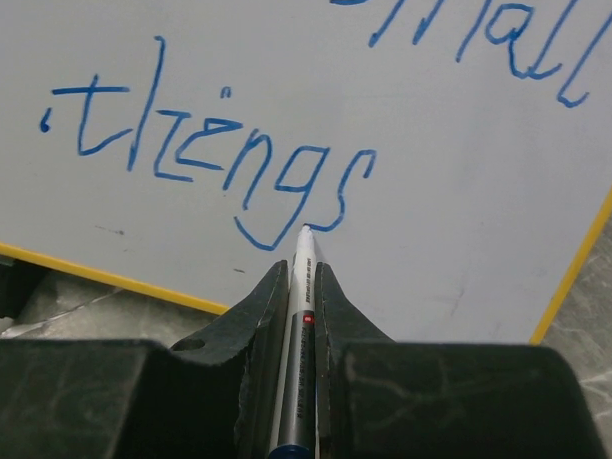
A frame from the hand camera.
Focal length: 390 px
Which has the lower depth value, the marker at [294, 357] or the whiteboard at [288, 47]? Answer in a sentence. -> Between the marker at [294, 357] and the whiteboard at [288, 47], the lens is nearest to the marker.
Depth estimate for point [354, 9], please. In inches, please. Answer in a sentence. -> Point [354, 9] sits 6.9 inches from the camera.
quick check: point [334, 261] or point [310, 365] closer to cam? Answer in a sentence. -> Of point [334, 261] and point [310, 365], the lower depth value goes to point [310, 365].
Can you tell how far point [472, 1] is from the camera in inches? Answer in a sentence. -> The z-distance from the camera to point [472, 1] is 6.8 inches.
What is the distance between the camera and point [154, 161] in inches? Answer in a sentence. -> From the viewpoint of this photo, point [154, 161] is 7.6 inches away.
